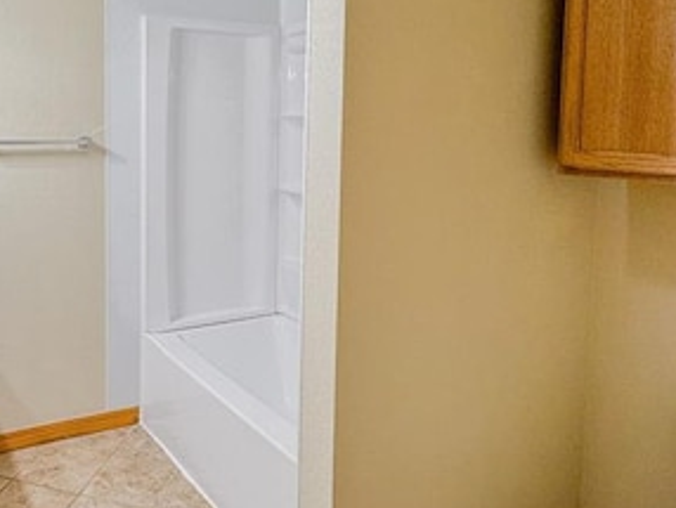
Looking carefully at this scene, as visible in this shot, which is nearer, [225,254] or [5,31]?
[5,31]

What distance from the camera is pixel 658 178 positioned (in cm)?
166

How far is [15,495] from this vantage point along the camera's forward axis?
2.40 metres

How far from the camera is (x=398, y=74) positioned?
1.51 meters

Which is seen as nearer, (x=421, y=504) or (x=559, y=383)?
(x=421, y=504)

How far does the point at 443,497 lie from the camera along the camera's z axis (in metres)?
1.85

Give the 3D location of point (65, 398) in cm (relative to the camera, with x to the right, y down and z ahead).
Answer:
(-127, 67, 281)

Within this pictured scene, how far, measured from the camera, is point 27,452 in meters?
2.69

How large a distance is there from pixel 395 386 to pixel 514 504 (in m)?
0.64

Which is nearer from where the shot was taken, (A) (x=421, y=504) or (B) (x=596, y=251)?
(A) (x=421, y=504)

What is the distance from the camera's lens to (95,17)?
2.55 m

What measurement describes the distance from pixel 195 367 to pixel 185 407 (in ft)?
0.54

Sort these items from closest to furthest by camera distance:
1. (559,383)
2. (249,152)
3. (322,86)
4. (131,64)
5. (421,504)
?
(322,86), (421,504), (559,383), (131,64), (249,152)

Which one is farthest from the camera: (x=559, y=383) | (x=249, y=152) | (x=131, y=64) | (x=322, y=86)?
(x=249, y=152)

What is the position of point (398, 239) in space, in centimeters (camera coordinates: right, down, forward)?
(12, -4, 159)

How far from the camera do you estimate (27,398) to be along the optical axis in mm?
2688

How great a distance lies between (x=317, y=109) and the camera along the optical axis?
1.49 m

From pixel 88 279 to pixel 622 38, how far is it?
2.22 meters

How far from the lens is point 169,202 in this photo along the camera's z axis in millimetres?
3007

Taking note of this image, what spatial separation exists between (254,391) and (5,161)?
1.52 m

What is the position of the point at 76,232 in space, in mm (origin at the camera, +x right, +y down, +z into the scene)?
(-1190, -91, 2691)

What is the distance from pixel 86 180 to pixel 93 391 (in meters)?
1.00

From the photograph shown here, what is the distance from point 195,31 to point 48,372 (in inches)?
69.1
